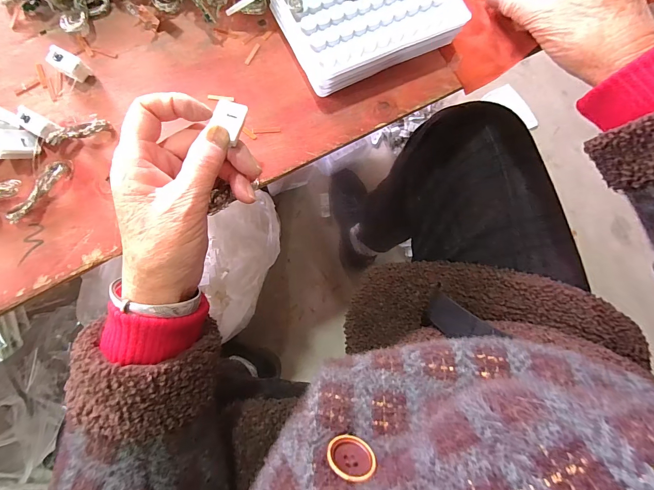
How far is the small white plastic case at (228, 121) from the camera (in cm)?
21.2
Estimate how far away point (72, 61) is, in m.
0.259
